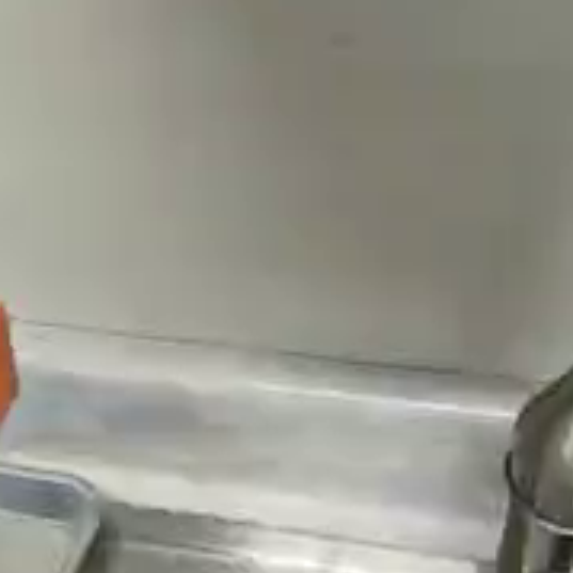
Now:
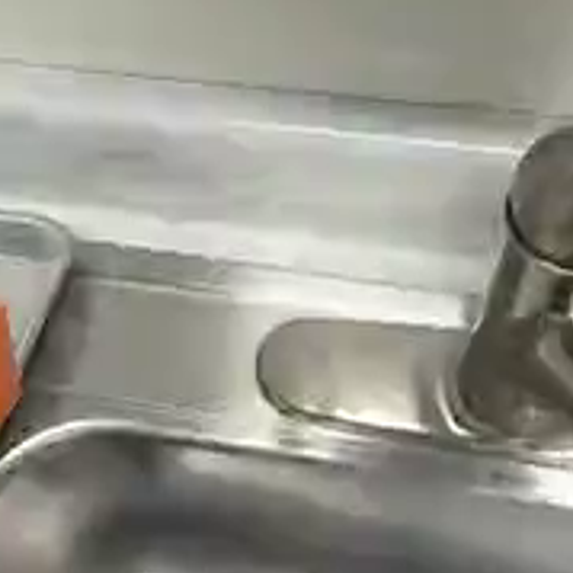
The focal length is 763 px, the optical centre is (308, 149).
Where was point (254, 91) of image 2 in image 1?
[279, 356]
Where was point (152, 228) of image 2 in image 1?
[176, 489]
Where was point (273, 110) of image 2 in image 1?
[296, 374]
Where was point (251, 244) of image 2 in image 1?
[273, 508]
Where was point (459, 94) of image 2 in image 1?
[462, 362]
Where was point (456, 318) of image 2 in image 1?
out of view
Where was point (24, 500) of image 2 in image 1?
out of view
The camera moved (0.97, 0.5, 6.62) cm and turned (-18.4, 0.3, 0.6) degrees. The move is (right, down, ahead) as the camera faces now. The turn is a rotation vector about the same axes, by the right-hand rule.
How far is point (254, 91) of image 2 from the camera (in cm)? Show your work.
In image 1: (279, 356)
Lens distortion: small
Corrected for the turn = (279, 356) rotated by (18.4, -0.3, -0.6) degrees = (277, 106)
Disparity in x = 277 - 254 = 23 px
Pixels from centre = 277 - 308 = -31 px
Depth = (focal length * move right - pixels from centre * move ahead) / disparity = (763 * 0.97 - (-31) * 6.62) / 23 = (740.11 - (-205.22)) / 23 = 945.33 / 23 = 41.1 cm
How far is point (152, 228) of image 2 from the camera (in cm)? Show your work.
In image 1: (176, 489)
Lens distortion: small
Corrected for the turn = (176, 489) rotated by (18.4, -0.3, -0.6) degrees = (185, 225)
Disparity in x = 185 - 152 = 33 px
Pixels from centre = 185 - 308 = -123 px
Depth = (focal length * move right - pixels from centre * move ahead) / disparity = (763 * 0.97 - (-123) * 6.62) / 33 = (740.11 - (-814.26)) / 33 = 1554.37 / 33 = 47.1 cm
